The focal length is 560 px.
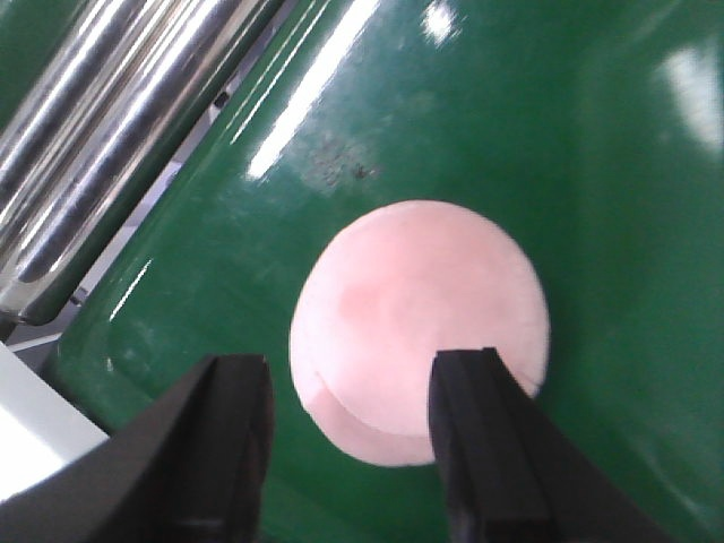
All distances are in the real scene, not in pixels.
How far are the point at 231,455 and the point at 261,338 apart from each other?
16.6cm

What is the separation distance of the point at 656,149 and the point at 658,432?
0.107 meters

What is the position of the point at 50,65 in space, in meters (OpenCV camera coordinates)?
(-0.133, -0.081, 0.250)

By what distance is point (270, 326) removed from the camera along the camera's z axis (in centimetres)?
24.3

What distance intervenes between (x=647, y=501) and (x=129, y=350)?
0.224m

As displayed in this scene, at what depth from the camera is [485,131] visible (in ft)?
0.739

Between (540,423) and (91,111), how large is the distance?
9.07 inches

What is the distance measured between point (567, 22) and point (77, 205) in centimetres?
21.8

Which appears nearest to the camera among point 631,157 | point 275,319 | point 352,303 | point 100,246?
point 352,303

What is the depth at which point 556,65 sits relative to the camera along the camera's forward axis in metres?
0.221

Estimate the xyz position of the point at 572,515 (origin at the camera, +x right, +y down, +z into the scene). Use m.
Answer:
(0.026, 0.031, 0.067)

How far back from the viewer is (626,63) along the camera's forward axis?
0.216 metres

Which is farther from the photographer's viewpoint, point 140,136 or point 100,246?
point 100,246

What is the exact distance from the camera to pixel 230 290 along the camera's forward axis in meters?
0.248

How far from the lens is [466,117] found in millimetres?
227

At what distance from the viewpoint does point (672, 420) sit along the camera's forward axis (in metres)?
0.213

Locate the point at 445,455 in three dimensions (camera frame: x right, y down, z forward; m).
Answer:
(0.016, 0.035, 0.095)

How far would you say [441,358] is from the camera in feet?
0.347

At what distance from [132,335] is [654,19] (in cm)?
25.2

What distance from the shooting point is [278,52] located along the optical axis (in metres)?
0.242

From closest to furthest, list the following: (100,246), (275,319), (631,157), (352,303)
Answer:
(352,303) < (631,157) < (275,319) < (100,246)

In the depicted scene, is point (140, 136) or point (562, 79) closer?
point (562, 79)

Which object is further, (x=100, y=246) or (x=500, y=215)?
(x=100, y=246)
